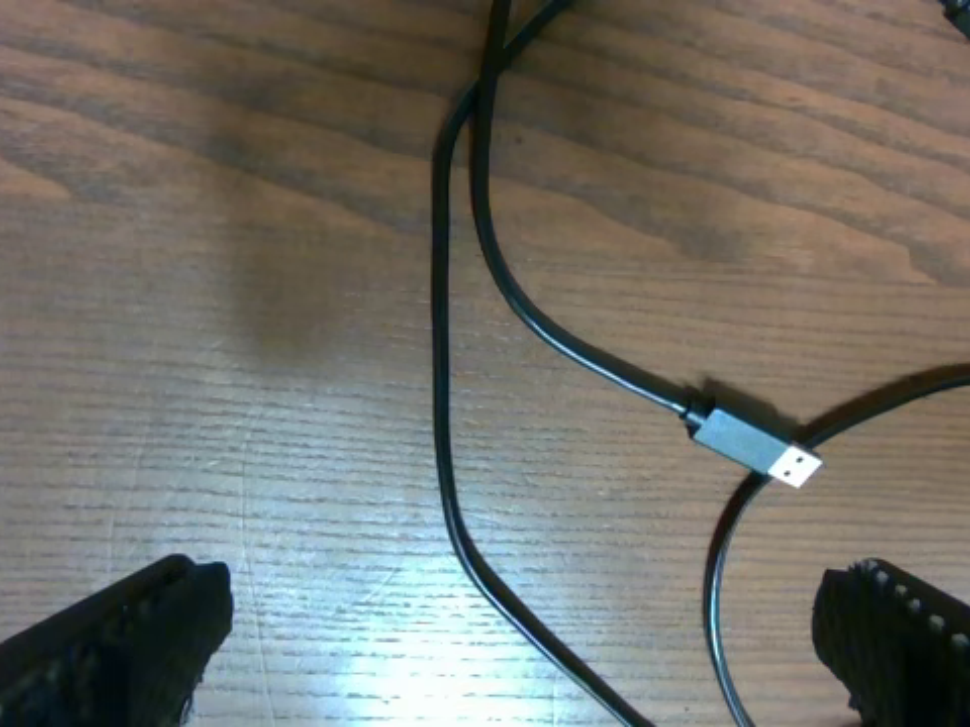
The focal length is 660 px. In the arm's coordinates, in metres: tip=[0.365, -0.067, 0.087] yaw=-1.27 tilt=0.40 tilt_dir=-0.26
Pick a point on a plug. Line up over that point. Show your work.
Plug: at (762, 449)
Where the gripper would land: (448, 445)
Error right in the image ≈ 0.093 m
Error up in the image ≈ -0.004 m
Image right, in the arm's axes = (cos(yaw), sin(yaw)) = (cos(-1.27), sin(-1.27)) = (0.296, -0.955)
Image up, in the arm's axes = (-sin(yaw), cos(yaw)) = (0.955, 0.296)
Move = error right × image right + error up × image up = 0.093 × (0.296, -0.955) + (-0.004) × (0.955, 0.296) = (0.024, -0.090) m
New position = tip + move = (0.365, -0.067) + (0.024, -0.090) = (0.389, -0.157) m
Distance to move = √(0.024² + (-0.090)²) = 0.093 m
Lined up already (within 0.02 m)? 0.093 ≥ 0.02, so no
